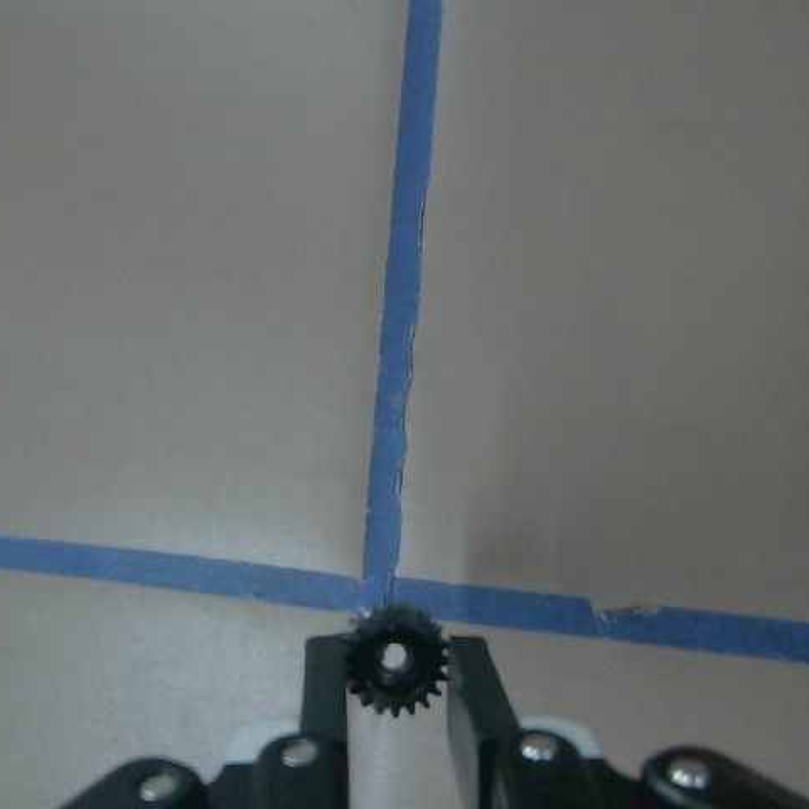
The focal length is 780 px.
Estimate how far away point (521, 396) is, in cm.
21.0
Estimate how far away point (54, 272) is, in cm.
24.6
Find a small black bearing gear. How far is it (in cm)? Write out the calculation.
Position in the image: (395, 658)
Opposite edges: (396, 604), (396, 715)
Apparent size = 715 - 604 = 111 px
Physical size ~ 2.2 cm
Distance = focal length * physical size / apparent size = 780 * 2.2 / 111 = 15.5 cm
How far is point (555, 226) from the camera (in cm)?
21.2
